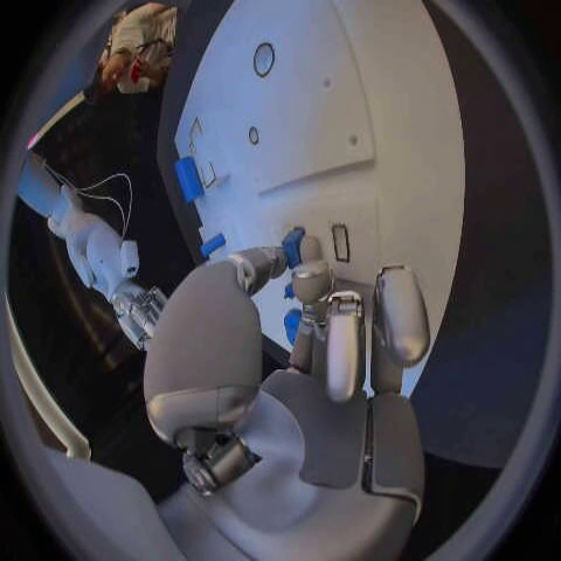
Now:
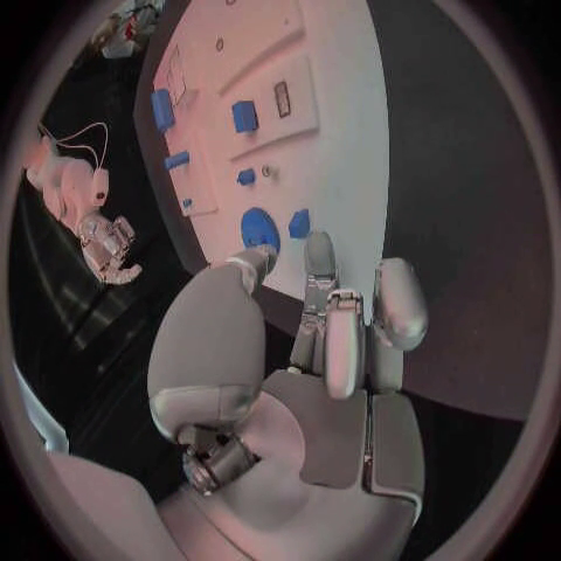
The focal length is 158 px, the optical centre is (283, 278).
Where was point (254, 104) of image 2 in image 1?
[304, 229]
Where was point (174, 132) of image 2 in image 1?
[205, 204]
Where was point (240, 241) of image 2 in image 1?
[281, 324]
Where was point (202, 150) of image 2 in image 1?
[239, 238]
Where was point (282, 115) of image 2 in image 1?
[339, 256]
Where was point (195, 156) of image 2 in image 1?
[231, 239]
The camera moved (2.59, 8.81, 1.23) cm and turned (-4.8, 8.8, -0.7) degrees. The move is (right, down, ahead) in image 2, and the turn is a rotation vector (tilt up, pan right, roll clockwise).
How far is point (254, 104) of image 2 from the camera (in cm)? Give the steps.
Match in image 1: (304, 229)
Lens distortion: too large to triangulate
Depth by eye ≈ 11.3 cm
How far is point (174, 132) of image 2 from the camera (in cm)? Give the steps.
Match in image 1: (205, 204)
Lens distortion: too large to triangulate
Depth by eye ≈ 20.8 cm
